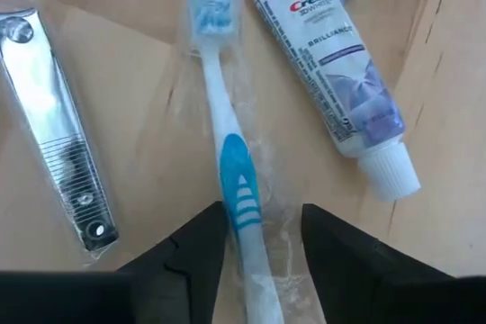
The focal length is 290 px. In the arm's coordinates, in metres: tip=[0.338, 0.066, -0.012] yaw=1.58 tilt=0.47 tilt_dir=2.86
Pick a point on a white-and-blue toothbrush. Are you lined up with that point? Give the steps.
White-and-blue toothbrush: at (232, 171)
Where the gripper would land: (268, 213)
Offset right in the image: about -0.016 m
Offset up in the image: about 0.014 m
Image right, in the arm's axes = (cos(yaw), sin(yaw)) = (cos(1.58), sin(1.58)) = (-0.009, 1.000)
Image up, in the arm's axes = (-sin(yaw), cos(yaw)) = (-1.000, -0.009)
Move = offset right * image right + offset up * image up = -0.016 * (-0.009, 1.000) + 0.014 * (-1.000, -0.009) = (-0.014, -0.016) m
Target = tip + move = (0.338, 0.066) + (-0.014, -0.016) = (0.324, 0.050) m
Length of the move = sqrt((-0.014)^2 + (-0.016)^2) = 0.021 m
Lined up (within 0.02 m)? 0.021 >= 0.02, so no
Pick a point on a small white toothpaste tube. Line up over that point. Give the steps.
Small white toothpaste tube: at (343, 81)
Where the gripper would land: (268, 213)
Offset right in the image: about 0.022 m
Offset up in the image: about 0.046 m
Image right, in the arm's axes = (cos(yaw), sin(yaw)) = (cos(1.58), sin(1.58)) = (-0.009, 1.000)
Image up, in the arm's axes = (-sin(yaw), cos(yaw)) = (-1.000, -0.009)
Move = offset right * image right + offset up * image up = 0.022 * (-0.009, 1.000) + 0.046 * (-1.000, -0.009) = (-0.046, 0.022) m
Target = tip + move = (0.338, 0.066) + (-0.046, 0.022) = (0.292, 0.088) m
Length of the move = sqrt((-0.046)^2 + 0.022^2) = 0.051 m
Lined up before moving (within 0.02 m)? 0.051 >= 0.02, so no
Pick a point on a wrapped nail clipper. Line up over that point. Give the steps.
Wrapped nail clipper: at (50, 135)
Where the gripper would land: (268, 213)
Offset right in the image: about -0.072 m
Offset up in the image: about 0.025 m
Image right, in the arm's axes = (cos(yaw), sin(yaw)) = (cos(1.58), sin(1.58)) = (-0.009, 1.000)
Image up, in the arm's axes = (-sin(yaw), cos(yaw)) = (-1.000, -0.009)
Move = offset right * image right + offset up * image up = -0.072 * (-0.009, 1.000) + 0.025 * (-1.000, -0.009) = (-0.024, -0.072) m
Target = tip + move = (0.338, 0.066) + (-0.024, -0.072) = (0.314, -0.006) m
Length of the move = sqrt((-0.024)^2 + (-0.072)^2) = 0.076 m
Lined up before moving (within 0.02 m)? 0.076 >= 0.02, so no
